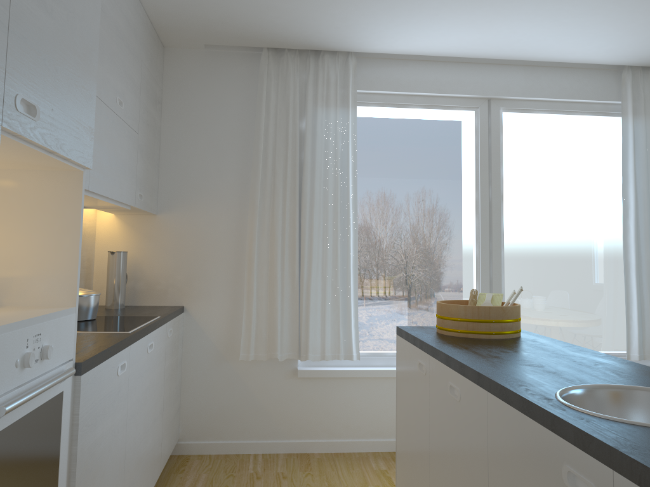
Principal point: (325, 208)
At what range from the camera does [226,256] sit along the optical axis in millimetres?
3769

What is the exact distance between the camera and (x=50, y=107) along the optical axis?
144 centimetres

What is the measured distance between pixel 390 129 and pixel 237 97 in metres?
1.11

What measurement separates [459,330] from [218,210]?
6.36ft

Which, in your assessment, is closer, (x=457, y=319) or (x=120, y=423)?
(x=120, y=423)

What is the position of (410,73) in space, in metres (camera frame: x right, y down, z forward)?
(0.61, -0.96, 4.00)

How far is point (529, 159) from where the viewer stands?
13.5 ft

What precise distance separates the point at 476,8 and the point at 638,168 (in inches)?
73.2

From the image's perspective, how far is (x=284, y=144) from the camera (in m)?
3.81

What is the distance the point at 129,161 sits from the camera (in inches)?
119

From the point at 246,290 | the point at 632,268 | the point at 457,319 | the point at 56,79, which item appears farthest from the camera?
the point at 632,268

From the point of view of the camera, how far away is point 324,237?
3.75m

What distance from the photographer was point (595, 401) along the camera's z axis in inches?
58.9

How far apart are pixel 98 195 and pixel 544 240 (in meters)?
3.05

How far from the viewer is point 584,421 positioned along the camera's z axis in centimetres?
118

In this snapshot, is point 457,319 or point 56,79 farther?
point 457,319

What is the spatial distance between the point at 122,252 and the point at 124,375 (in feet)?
4.59

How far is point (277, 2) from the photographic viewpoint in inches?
124

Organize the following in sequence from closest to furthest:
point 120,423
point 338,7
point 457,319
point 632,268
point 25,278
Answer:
point 25,278, point 120,423, point 457,319, point 338,7, point 632,268

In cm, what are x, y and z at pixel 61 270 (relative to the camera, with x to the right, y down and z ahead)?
(-81, 19, 173)

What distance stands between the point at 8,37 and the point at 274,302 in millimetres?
2667

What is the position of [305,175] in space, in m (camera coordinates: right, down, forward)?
(-0.13, -0.22, 3.77)

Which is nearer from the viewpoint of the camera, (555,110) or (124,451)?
(124,451)
